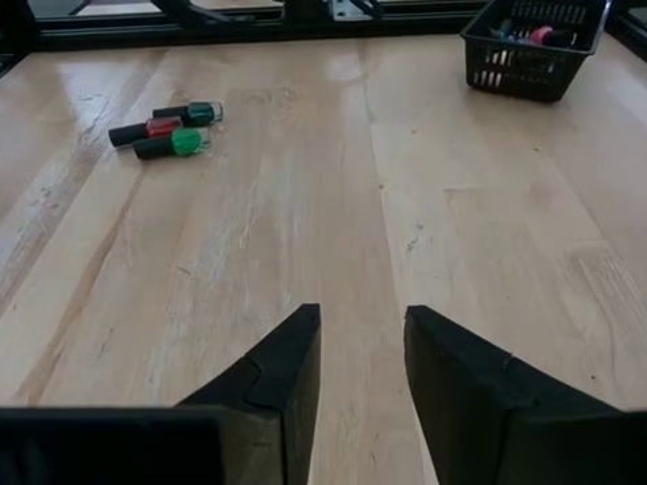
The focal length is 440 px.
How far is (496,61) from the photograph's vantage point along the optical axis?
398mm

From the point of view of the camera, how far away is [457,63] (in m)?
0.479

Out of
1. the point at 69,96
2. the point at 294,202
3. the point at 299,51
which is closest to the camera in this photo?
the point at 294,202

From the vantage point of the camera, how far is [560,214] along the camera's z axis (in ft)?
0.979

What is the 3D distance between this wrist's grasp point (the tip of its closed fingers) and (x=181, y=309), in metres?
0.172

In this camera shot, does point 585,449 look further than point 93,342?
No

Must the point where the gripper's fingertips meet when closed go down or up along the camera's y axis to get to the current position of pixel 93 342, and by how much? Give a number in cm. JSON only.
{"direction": "down", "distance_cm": 3.6}

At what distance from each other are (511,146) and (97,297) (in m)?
0.328

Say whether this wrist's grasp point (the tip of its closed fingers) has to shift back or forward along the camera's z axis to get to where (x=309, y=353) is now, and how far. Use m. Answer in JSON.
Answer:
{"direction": "back", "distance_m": 0.031}

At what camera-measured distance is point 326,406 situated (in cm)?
20.8

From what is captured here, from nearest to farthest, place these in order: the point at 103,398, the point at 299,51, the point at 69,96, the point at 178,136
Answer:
the point at 103,398 < the point at 178,136 < the point at 69,96 < the point at 299,51

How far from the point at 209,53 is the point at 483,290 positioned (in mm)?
442

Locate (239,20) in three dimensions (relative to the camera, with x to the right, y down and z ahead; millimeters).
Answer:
(-105, -275, 539)

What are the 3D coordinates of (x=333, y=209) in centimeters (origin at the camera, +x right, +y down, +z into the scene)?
(0.7, -2.3, 31.2)

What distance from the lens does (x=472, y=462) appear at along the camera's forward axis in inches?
2.71

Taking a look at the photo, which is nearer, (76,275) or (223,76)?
(76,275)

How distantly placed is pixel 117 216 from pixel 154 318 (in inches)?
4.15

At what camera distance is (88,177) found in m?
0.352

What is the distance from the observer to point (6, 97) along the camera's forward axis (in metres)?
0.463

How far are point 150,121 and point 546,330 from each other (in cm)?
34.1

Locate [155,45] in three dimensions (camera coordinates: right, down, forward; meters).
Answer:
(-0.213, -0.250, 0.548)

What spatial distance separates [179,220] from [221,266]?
2.34 inches

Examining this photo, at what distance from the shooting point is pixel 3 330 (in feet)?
0.806

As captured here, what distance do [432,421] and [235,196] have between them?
0.265 metres

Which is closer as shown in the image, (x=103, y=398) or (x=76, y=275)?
(x=103, y=398)

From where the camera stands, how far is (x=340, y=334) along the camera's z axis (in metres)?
0.237

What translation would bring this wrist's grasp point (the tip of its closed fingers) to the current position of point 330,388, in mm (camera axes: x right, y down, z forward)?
(-6, 53, 105)
